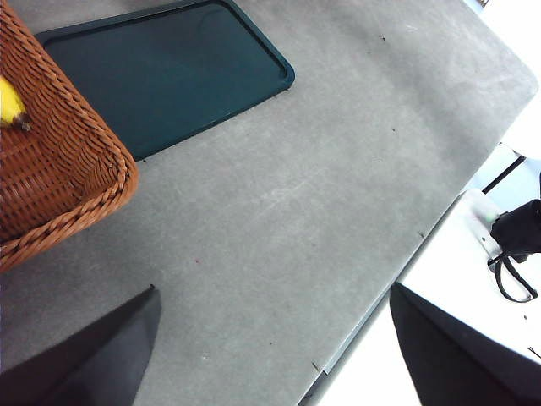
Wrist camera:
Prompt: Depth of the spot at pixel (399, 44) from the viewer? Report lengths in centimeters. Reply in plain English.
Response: The spot at pixel (399, 44) sits about 65.8 cm away.

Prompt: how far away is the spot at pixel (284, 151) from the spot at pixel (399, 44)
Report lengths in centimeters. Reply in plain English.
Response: Straight line: 36.1 cm.

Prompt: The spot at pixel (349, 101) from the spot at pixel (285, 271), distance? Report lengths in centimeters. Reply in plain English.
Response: It comes to 28.0 cm.

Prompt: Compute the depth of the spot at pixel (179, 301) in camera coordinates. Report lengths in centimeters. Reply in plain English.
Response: 32.3 cm from the camera.

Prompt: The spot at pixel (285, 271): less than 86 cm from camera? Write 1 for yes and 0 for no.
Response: 1

